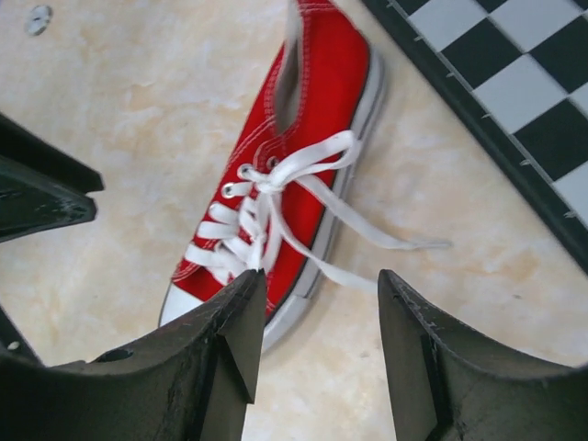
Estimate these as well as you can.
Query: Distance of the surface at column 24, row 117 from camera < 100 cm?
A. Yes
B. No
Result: A
